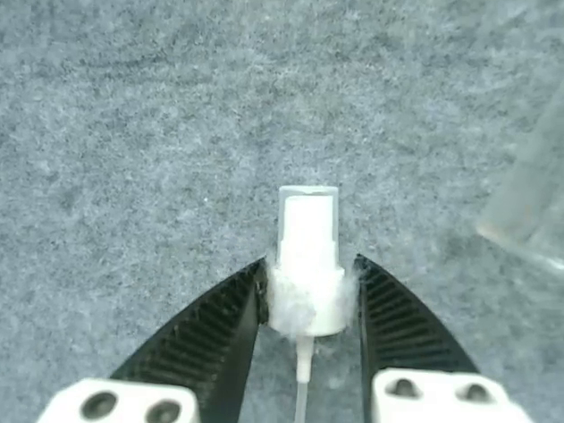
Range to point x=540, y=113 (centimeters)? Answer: 11.4 centimeters
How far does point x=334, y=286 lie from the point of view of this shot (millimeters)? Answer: 116 millimeters
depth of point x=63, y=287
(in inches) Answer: 6.0 inches
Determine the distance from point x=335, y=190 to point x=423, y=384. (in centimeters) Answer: 6.5 centimeters
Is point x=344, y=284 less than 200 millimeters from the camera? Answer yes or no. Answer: Yes
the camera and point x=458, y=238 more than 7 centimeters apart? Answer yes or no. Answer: Yes
